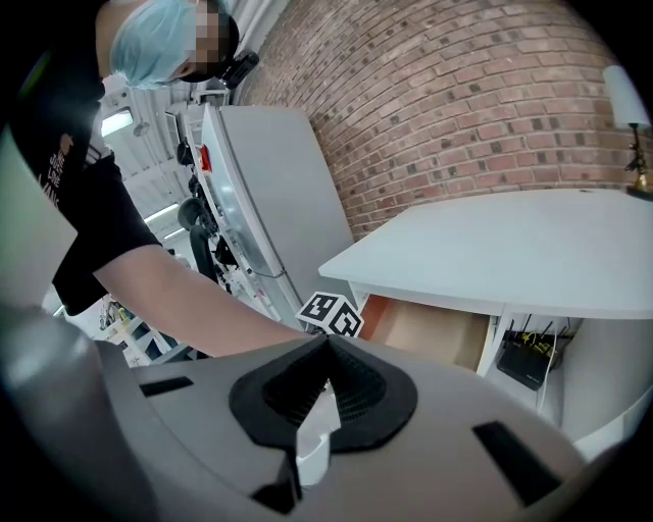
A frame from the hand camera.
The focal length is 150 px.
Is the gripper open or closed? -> It is not clear from this view whether the gripper is open or closed.
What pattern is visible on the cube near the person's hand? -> The cube bears black-and-white square marker patterns on its faces.
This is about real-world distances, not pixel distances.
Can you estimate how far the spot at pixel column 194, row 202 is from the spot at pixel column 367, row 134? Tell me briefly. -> Around 91.0 cm, point to point.
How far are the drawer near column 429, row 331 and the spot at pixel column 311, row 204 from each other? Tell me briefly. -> Roughly 72.0 cm in a straight line.
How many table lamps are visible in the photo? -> One table lamp.
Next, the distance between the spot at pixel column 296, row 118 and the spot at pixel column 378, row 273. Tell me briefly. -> Somewhere around 96.0 cm.
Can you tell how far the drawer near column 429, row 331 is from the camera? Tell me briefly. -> It's roughly 32.1 cm from the lens.
